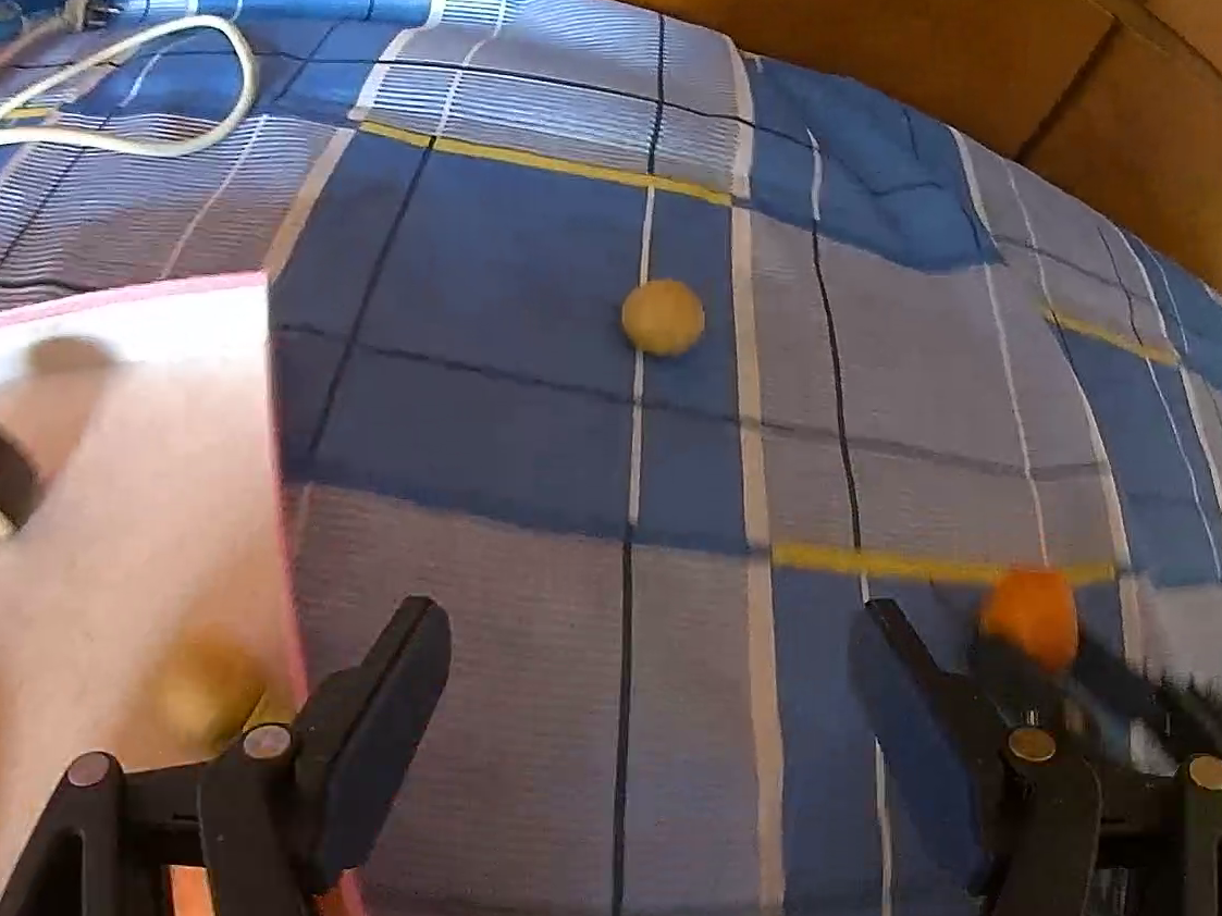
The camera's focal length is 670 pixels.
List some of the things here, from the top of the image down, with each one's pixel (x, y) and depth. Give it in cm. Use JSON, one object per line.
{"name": "small beige ball", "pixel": [661, 318], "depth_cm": 22.0}
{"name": "yellow-green round fruit", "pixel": [208, 689], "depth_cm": 11.4}

